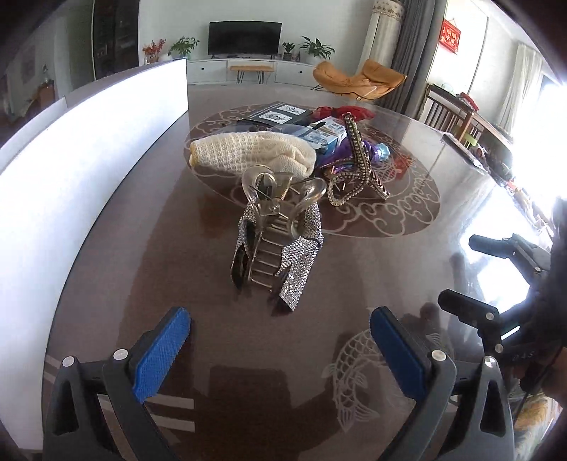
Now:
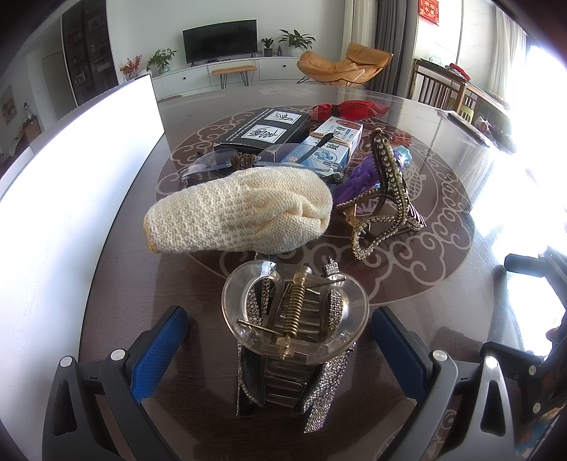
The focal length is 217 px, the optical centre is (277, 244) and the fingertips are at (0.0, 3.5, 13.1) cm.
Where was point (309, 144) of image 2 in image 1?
[307, 128]
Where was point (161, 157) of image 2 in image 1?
[183, 128]
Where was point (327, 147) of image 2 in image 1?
[320, 134]
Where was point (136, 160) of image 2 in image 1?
[164, 125]
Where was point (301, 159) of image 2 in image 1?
[299, 136]
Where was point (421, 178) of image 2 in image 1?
[397, 171]
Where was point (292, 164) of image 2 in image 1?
[292, 135]
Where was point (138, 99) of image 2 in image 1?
[171, 77]
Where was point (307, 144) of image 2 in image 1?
[306, 129]
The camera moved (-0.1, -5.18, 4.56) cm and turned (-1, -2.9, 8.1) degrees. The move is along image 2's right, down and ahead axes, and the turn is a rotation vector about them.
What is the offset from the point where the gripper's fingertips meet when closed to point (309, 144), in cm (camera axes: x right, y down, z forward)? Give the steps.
In image 1: (307, 128)
Lens distortion: too large to triangulate
Depth ≈ 16.8 cm
Right of the camera ≈ 2.7 cm
Down from the camera ≈ -8.5 cm
Offset = (right, down, depth) - fingertips = (2.7, -8.5, 16.8) - (0.0, 3.5, 13.1) = (2.7, -12.0, 3.7) cm
Would the fingertips close on that exact spot? no
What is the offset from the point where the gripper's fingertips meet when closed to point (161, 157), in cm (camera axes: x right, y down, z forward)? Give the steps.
In image 1: (183, 128)
Lens distortion: too large to triangulate
Depth ≈ 21.1 cm
Right of the camera ≈ -13.4 cm
Down from the camera ≈ -10.1 cm
Offset = (right, down, depth) - fingertips = (-13.4, -10.1, 21.1) - (0.0, 3.5, 13.1) = (-13.4, -13.6, 8.0) cm
Would the fingertips close on that exact spot? no
